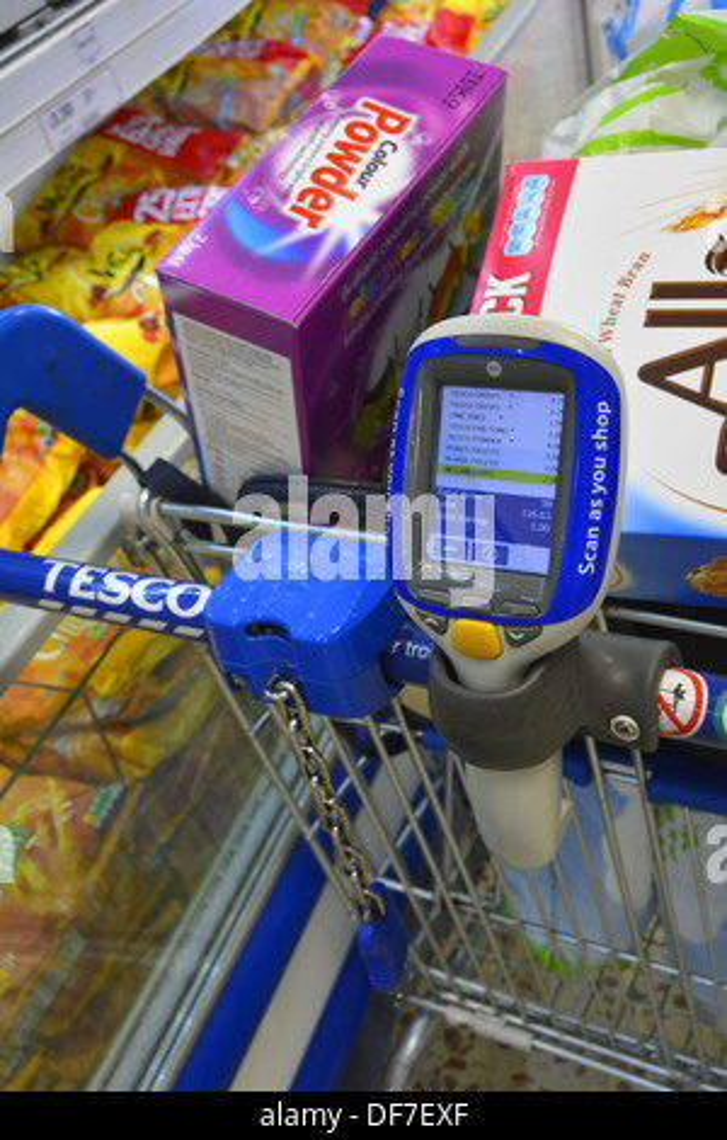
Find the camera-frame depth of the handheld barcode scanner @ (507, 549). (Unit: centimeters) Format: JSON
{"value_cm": 61.7}
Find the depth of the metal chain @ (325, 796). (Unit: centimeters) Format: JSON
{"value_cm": 72.1}
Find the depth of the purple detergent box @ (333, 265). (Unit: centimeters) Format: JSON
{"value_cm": 75.4}
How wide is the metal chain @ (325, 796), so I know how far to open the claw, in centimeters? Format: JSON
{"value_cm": 1.0}
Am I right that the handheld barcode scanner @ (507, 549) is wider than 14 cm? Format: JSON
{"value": false}
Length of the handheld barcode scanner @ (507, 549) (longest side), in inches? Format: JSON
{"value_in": 7.7}
